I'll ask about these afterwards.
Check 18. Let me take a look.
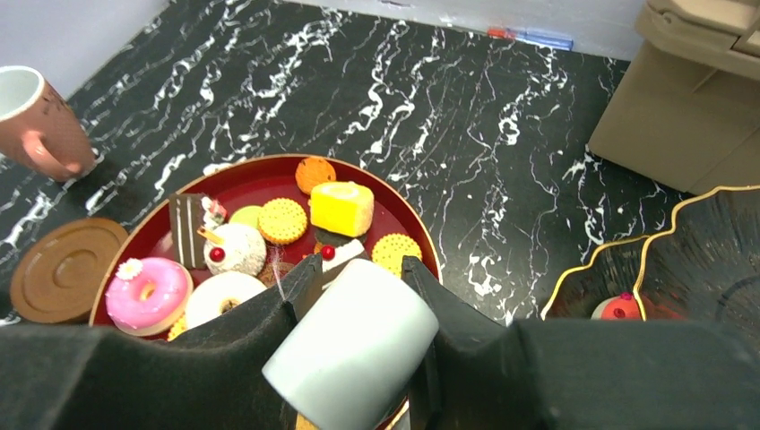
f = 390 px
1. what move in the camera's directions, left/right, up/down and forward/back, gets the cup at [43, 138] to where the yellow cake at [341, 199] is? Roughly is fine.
Right: 12 inches / down: 2 inches / back: 1 inch.
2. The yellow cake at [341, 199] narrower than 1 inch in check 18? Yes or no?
No.
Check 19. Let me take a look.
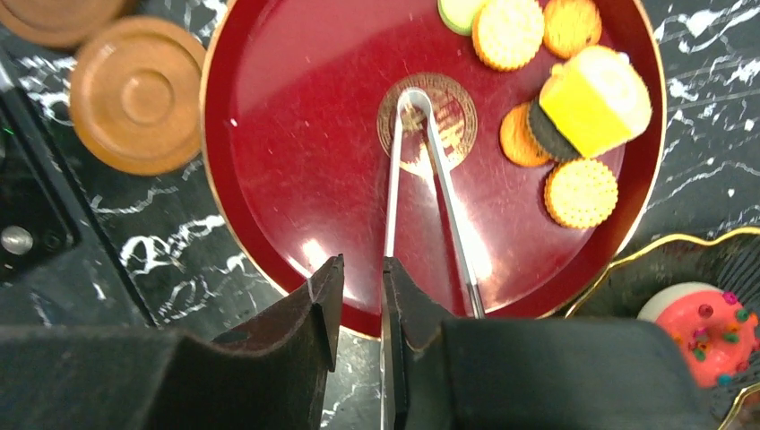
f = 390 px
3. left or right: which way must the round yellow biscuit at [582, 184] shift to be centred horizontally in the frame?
Left.
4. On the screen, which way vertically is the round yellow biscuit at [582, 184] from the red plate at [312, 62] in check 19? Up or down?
Down.
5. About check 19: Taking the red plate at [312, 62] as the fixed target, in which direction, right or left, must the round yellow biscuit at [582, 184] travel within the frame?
Left.
